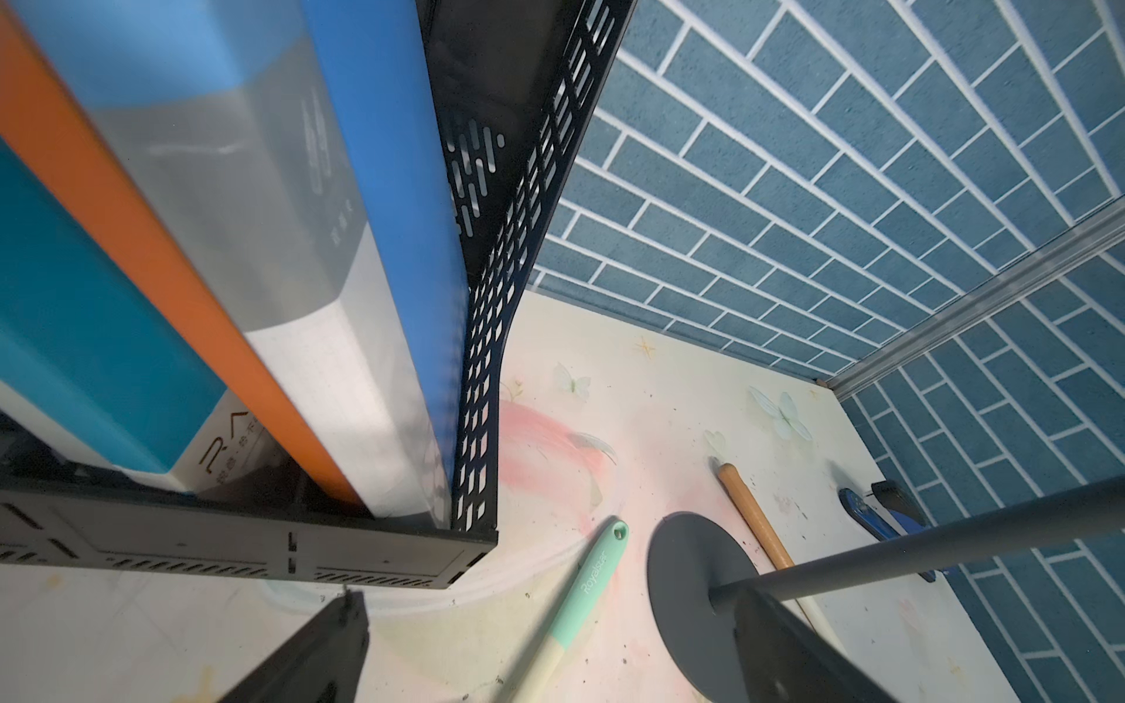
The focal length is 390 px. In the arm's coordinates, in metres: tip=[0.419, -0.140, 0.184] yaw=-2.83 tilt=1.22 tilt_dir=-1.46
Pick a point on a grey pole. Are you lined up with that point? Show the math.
Grey pole: pixel (829, 572)
Going straight down, the gripper lands at: (395, 674)
Error right in the picture ≈ 0.245 m
Error up in the picture ≈ 0.052 m
Picture right, in the arm's axes = (cos(yaw), sin(yaw)) = (cos(-2.83), sin(-2.83)) = (-0.952, -0.307)
Picture up, in the arm's axes = (-sin(yaw), cos(yaw)) = (0.307, -0.952)
Move = error right * picture right + error up * picture up = 0.245 * (-0.952, -0.307) + 0.052 * (0.307, -0.952) = (-0.217, -0.125) m
Goal = tip + move = (0.419, -0.140) + (-0.217, -0.125) = (0.202, -0.265) m
Length of the move = sqrt((-0.217)^2 + (-0.125)^2) = 0.250 m
Lined up (within 0.02 m)? 0.250 >= 0.02, so no
